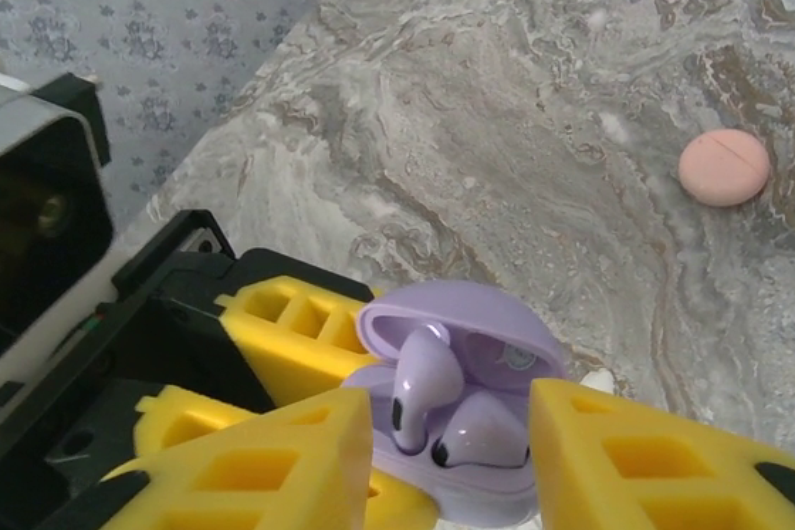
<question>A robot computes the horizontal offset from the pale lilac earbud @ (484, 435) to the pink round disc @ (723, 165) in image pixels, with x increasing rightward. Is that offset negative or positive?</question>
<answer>Positive</answer>
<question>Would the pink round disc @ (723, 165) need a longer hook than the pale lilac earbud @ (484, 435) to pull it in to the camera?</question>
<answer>Yes</answer>
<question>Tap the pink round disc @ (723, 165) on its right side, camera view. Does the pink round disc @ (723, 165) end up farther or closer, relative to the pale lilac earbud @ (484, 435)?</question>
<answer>Closer</answer>
